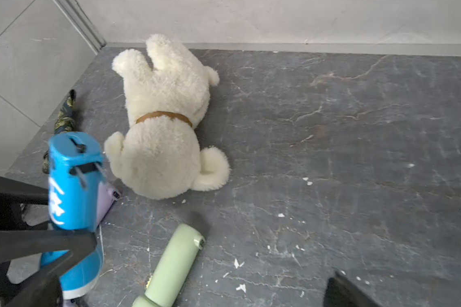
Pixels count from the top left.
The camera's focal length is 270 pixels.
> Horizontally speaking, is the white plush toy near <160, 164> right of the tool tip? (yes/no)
No.
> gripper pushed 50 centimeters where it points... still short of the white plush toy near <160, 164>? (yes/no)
No.
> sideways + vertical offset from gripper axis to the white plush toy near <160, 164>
Left by 4.8 centimeters; down by 10.0 centimeters.
